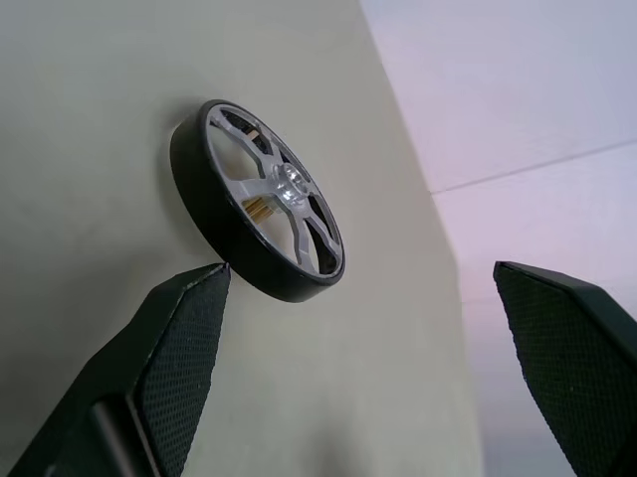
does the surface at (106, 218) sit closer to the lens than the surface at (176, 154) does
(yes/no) yes
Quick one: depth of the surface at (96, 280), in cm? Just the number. 10.2
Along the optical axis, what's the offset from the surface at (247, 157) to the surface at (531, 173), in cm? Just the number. 54.9
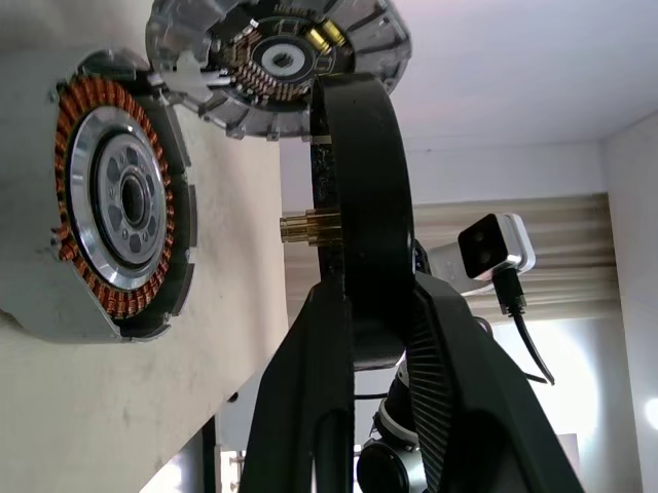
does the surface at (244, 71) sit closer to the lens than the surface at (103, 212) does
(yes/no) no
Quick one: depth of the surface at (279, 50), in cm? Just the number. 13.6
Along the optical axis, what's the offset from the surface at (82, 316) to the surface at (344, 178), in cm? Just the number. -2.4
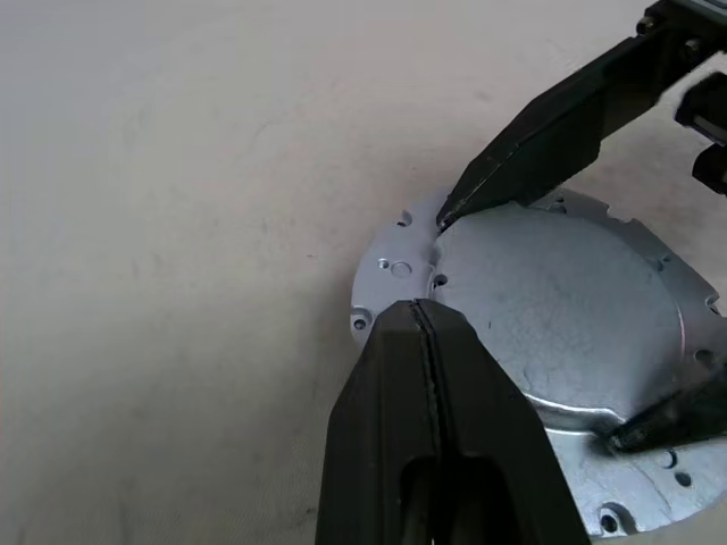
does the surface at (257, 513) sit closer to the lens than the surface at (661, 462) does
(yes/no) no
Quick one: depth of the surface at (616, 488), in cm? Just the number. 8.8
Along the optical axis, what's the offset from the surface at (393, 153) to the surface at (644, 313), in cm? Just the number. -8.7
